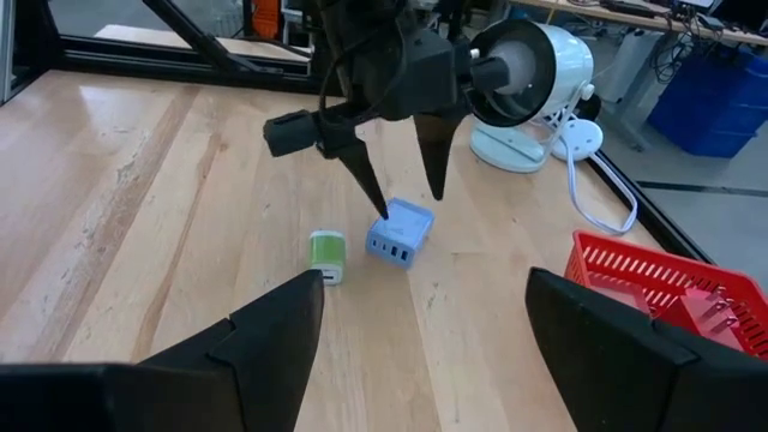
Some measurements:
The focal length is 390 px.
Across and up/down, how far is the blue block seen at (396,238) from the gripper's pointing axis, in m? Move the gripper 0.003 m to the left and 0.076 m down.
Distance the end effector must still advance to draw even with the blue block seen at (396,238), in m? It's 0.202 m.
